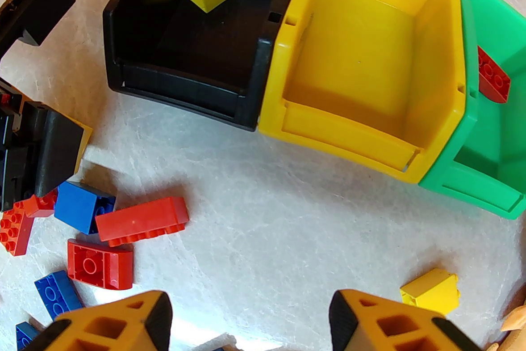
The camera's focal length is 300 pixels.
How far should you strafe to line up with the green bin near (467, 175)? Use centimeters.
It's 15.7 cm right.

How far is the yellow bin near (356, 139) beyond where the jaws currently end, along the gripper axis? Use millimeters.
Around 106 mm to go.

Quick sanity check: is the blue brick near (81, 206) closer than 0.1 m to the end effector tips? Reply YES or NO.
NO

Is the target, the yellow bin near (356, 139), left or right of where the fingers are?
Right.

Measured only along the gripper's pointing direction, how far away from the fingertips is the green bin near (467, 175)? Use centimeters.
The green bin near (467, 175) is 8.1 cm ahead.

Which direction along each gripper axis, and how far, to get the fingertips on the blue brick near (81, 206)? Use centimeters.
Shift 12.3 cm left, 4.4 cm down and 9.8 cm forward.

